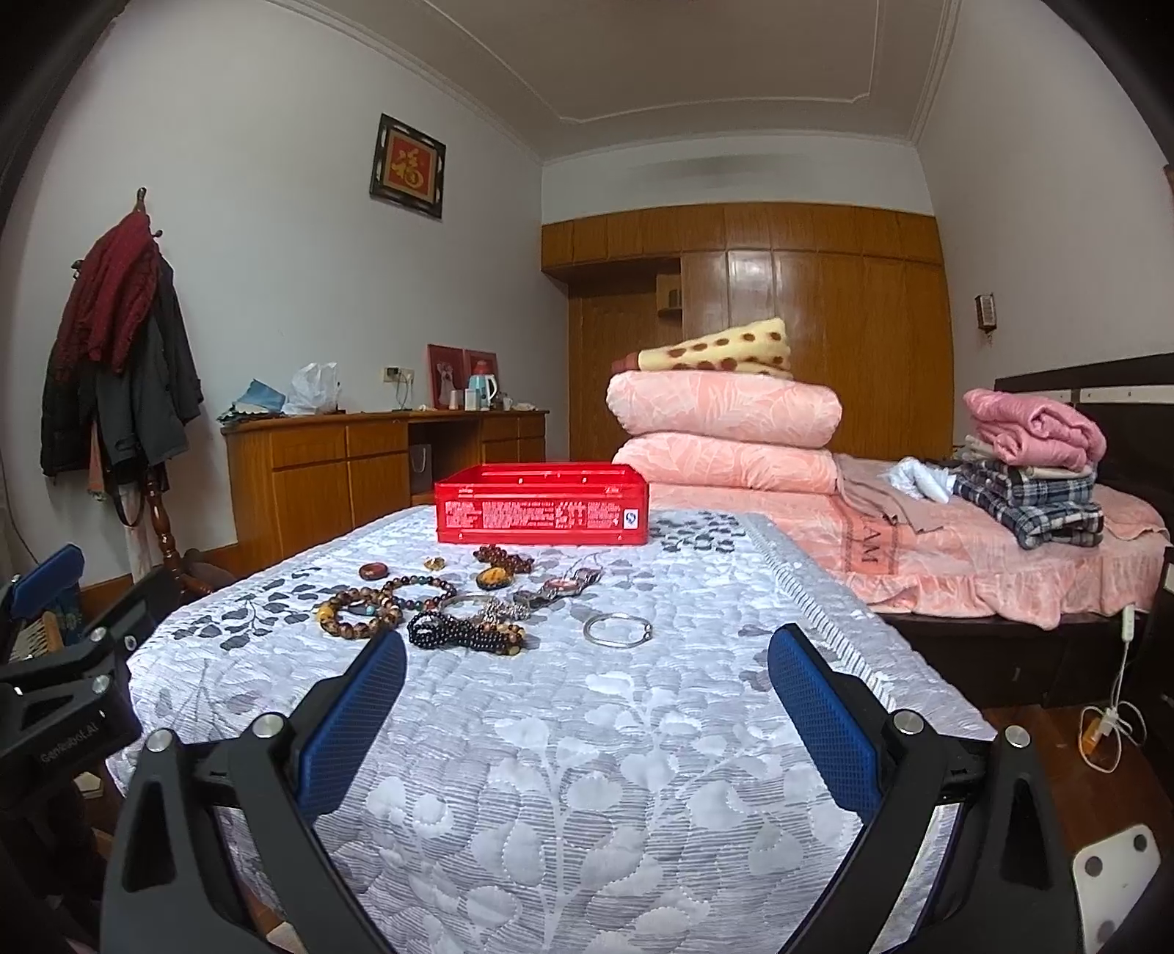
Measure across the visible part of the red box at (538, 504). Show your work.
True size: about 24.0 cm
Endpoints: (435, 504), (649, 504)
Size in pixels = 649 - 435 = 214 px
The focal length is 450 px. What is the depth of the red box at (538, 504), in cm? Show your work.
Distance from the camera = focal length * true size / size in pixels = 450 * 24.0 / 214 = 50.5 cm
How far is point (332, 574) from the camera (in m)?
0.387
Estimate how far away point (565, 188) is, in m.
3.684
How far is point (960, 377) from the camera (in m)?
2.500
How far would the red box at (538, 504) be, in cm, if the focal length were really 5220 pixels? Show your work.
Distance from the camera = focal length * true size / size in pixels = 5220 * 24.0 / 214 = 585.4 cm
